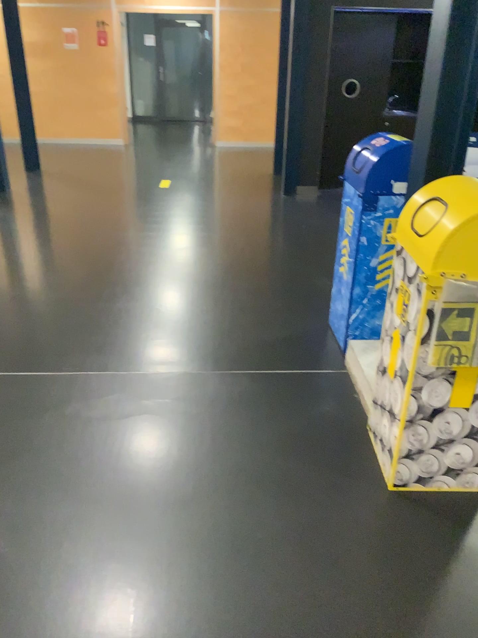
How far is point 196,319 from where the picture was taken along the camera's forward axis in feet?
10.4

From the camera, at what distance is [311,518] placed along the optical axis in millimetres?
1820

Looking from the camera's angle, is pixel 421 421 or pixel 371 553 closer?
pixel 371 553

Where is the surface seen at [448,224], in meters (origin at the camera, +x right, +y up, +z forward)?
(0.64, 0.27, 1.61)

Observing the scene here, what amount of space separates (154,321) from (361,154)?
1477 millimetres

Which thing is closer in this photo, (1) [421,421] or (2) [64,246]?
(1) [421,421]

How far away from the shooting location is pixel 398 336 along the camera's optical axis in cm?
187

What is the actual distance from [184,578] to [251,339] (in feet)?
5.00

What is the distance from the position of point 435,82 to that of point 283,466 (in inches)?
61.2

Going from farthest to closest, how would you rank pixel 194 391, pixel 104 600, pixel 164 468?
pixel 194 391
pixel 164 468
pixel 104 600

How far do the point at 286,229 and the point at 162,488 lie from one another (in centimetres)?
338

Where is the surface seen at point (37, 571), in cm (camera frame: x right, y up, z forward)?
(-61, -79, 162)

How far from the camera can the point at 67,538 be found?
1725 millimetres

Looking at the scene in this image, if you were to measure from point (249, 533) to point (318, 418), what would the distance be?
703 mm

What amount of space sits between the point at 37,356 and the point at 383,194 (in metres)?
1.91

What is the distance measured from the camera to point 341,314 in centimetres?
275

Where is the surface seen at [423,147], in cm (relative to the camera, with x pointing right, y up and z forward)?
(72, 64, 207)

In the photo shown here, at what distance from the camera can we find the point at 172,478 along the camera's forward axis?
1978 mm

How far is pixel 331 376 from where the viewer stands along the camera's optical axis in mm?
2633

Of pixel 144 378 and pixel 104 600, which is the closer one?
pixel 104 600

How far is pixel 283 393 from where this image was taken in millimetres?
2498

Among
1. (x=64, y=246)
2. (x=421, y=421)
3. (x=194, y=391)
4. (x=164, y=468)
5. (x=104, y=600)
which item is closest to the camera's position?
(x=104, y=600)

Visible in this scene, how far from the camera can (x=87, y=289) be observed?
11.6ft
